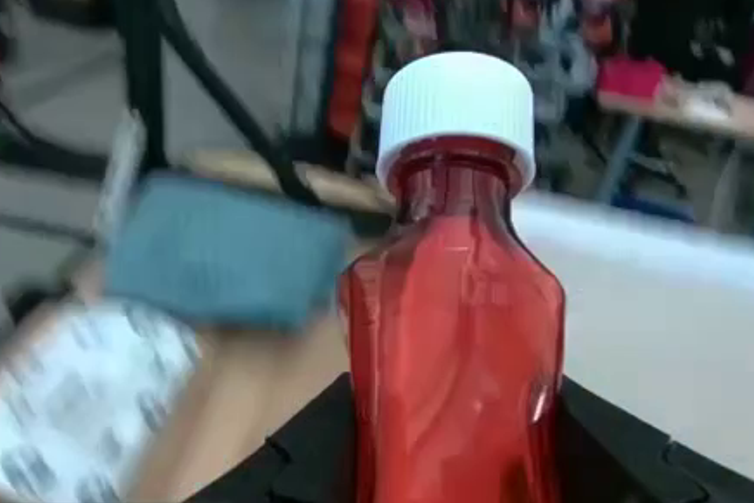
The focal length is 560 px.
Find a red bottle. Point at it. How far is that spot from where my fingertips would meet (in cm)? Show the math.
Where the fingertips would meet: at (446, 391), depth ≈ 10.9 cm
Red bottle: at (453, 331), depth ≈ 8.3 cm
Ahead = object depth − fingertip depth = 8.3 − 10.9 = -2.6 cm
Right of the fingertips ≈ -0.1 cm
Down from the fingertips ≈ -1.3 cm
Distance = √(ahead² + right² + down²) = √((-2.6)² + (-0.1)² + (-1.3)²) = 2.9 cm
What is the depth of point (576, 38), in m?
1.866
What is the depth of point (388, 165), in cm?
9.7
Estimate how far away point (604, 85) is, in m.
1.916
